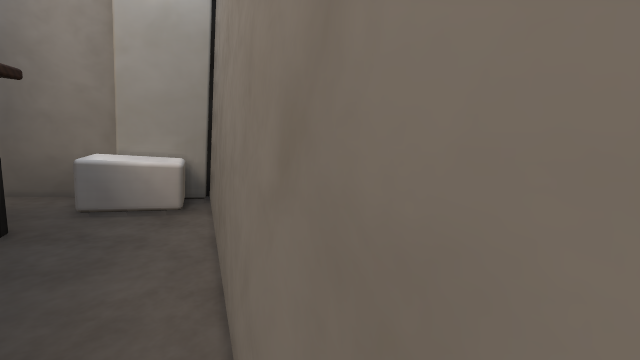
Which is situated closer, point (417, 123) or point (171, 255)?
point (417, 123)

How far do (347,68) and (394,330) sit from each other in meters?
0.163

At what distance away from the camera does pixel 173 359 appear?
0.631 metres

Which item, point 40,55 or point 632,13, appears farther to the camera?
point 40,55

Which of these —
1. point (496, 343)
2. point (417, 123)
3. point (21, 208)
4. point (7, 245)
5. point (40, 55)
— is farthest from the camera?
point (40, 55)

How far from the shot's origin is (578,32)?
69mm

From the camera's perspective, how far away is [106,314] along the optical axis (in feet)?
2.462

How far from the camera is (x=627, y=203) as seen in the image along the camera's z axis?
60 mm

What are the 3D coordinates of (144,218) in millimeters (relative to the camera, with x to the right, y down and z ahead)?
(-1042, 229, 1503)

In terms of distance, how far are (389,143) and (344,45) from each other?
0.091 meters

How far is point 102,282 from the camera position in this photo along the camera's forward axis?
891mm

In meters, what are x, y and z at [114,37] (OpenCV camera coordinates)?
(-1.305, -0.905, 1.607)

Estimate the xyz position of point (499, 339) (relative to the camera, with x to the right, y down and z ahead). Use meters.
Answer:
(0.060, 0.054, 0.085)

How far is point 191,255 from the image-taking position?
1138mm

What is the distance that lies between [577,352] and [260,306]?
1.299 ft

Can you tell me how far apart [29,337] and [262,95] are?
0.878m

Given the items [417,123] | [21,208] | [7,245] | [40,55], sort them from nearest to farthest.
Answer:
[417,123] → [7,245] → [21,208] → [40,55]

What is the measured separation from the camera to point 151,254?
111.0 centimetres

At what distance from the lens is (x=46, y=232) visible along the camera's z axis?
47.54 inches

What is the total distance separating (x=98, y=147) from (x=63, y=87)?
1.331 feet

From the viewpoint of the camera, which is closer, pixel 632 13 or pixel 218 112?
pixel 632 13

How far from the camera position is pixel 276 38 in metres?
0.346

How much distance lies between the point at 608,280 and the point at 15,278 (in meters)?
1.405
